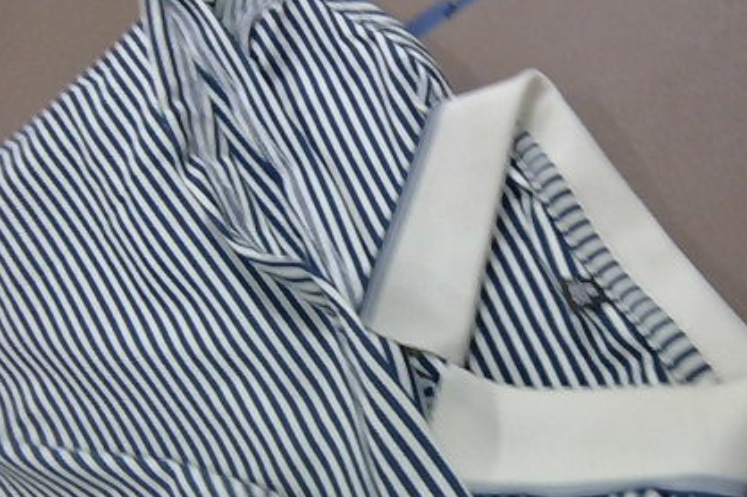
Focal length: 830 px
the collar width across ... 4 in
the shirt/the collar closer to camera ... the collar
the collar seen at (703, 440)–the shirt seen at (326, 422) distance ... 5 in
